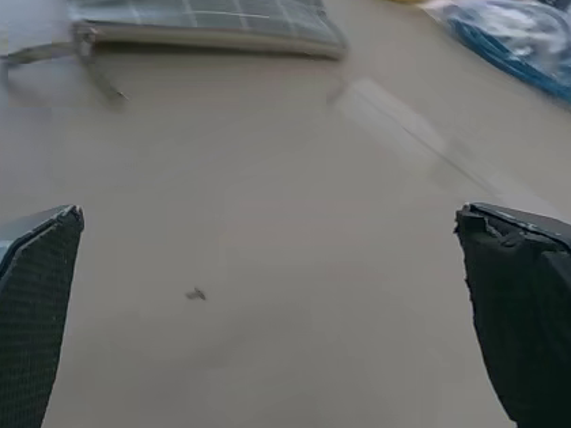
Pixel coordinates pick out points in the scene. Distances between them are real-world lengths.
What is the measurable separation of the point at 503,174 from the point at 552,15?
9.88 inches

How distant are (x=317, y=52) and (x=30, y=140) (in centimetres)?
23.4

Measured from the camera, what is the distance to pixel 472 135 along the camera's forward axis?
39.6 cm

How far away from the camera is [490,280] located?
0.093 metres

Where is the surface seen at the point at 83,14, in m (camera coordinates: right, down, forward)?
(-0.140, -0.139, 0.350)

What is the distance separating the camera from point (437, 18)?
1.760ft

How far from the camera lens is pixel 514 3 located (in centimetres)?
53.6

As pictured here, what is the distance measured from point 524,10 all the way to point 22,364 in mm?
570

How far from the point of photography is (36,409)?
0.249 feet

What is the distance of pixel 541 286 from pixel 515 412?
0.068ft

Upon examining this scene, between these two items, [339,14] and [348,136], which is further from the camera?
[339,14]

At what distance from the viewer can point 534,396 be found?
0.080m

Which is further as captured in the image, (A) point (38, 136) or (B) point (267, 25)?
(B) point (267, 25)

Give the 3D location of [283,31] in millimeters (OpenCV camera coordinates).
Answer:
(-2, -137, 396)

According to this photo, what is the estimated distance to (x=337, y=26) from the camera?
1.547ft

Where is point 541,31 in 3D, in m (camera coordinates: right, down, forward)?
(0.233, -0.167, 0.506)

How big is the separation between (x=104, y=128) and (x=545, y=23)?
0.428 m

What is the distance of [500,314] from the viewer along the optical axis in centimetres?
9.0

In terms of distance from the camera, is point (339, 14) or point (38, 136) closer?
point (38, 136)

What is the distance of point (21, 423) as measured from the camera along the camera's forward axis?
0.070 metres
